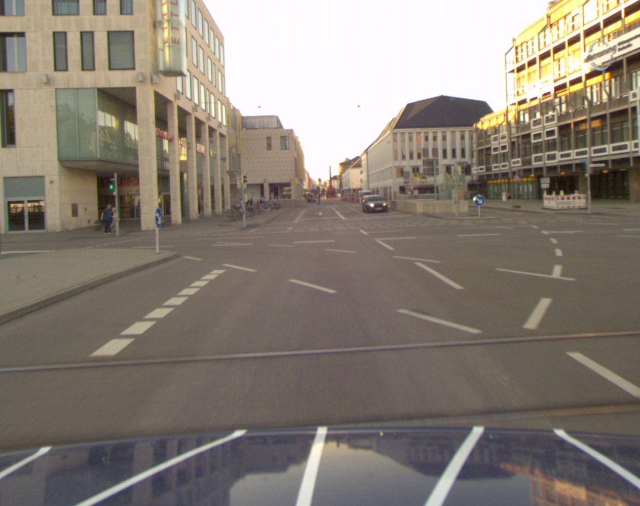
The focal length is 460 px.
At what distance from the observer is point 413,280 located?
876 cm

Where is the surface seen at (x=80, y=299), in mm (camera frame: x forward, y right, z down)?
(7956, -4032, 750)

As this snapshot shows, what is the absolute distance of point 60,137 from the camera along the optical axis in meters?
28.5

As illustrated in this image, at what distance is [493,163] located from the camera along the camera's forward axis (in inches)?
2614

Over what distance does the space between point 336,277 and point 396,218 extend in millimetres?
19468

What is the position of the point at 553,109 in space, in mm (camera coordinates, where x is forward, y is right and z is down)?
(50393, 26406, -16283)

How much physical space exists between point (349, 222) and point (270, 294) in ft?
64.5

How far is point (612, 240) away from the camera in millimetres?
13906

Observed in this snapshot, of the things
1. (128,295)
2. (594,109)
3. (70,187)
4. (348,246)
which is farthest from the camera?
(594,109)

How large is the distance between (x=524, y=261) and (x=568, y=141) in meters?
45.7

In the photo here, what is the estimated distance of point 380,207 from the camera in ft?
127

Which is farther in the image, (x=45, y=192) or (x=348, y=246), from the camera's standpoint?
(x=45, y=192)

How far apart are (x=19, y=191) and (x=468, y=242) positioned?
2769cm

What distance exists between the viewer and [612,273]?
8.73 meters

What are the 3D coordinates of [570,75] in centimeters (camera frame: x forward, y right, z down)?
(4246, 2418, -1707)

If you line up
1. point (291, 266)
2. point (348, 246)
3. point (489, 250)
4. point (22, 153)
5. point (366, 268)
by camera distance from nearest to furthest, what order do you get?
1. point (366, 268)
2. point (291, 266)
3. point (489, 250)
4. point (348, 246)
5. point (22, 153)

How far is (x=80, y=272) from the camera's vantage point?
34.7 feet

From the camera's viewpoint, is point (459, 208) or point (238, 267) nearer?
point (238, 267)

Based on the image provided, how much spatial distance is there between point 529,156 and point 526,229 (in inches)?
1592

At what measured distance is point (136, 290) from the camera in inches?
341

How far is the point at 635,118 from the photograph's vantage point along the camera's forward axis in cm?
3719

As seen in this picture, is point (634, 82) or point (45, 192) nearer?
point (45, 192)

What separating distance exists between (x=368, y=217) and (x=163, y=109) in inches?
749
